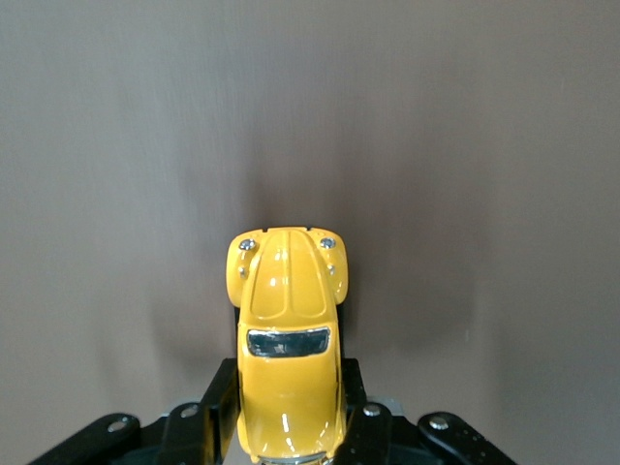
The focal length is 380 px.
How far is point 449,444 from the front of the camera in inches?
3.86

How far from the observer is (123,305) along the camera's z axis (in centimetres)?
15.6

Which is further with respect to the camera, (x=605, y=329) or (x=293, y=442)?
(x=605, y=329)

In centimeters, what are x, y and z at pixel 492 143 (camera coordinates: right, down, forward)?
(7.7, -4.0, 16.1)

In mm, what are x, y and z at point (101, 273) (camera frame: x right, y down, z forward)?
(-87, 15, 153)

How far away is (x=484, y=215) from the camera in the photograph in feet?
0.544

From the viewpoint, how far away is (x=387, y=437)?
0.336 feet

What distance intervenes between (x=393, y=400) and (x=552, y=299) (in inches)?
3.51

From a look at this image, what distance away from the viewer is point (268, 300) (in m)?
0.134

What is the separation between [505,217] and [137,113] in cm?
16.0

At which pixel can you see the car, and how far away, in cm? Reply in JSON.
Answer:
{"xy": [288, 290], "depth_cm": 13.4}

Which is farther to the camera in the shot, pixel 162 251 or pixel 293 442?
pixel 162 251

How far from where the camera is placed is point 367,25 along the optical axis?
5.79 inches

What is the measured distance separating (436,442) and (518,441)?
12.4 centimetres

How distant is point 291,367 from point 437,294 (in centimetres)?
7.7

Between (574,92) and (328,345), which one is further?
(574,92)

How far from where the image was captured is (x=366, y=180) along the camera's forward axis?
0.158 meters

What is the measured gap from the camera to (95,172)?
14.6 centimetres
